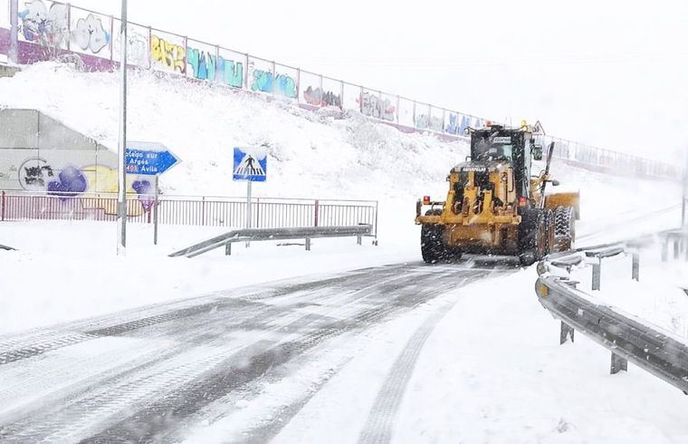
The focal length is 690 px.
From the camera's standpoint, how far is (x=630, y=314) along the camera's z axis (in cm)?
509

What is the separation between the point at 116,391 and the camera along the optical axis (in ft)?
17.2

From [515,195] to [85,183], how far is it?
17.0 m

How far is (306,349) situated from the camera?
22.6 feet

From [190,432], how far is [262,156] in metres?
13.5

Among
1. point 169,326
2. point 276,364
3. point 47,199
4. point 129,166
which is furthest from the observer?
point 47,199

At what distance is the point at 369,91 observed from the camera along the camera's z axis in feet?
154

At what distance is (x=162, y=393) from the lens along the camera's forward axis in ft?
17.3

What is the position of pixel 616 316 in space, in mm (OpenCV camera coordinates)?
(2016, 701, 5145)

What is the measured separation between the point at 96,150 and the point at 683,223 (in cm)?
2182

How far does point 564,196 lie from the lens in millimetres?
19297

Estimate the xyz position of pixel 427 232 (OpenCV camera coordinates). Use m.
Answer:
(2.00, 0.25, 16.58)

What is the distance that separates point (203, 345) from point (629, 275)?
11308mm

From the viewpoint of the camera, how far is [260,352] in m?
6.72

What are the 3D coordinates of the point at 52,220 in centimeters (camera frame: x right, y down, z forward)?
(-1002, -5, 2391)

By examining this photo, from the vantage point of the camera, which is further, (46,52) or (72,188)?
(46,52)

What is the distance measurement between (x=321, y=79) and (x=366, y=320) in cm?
3622

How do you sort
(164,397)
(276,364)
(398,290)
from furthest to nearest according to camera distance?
(398,290) → (276,364) → (164,397)

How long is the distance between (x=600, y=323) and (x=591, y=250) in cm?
677

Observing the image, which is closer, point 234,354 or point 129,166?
point 234,354

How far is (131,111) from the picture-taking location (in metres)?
32.7

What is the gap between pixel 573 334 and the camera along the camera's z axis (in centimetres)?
678
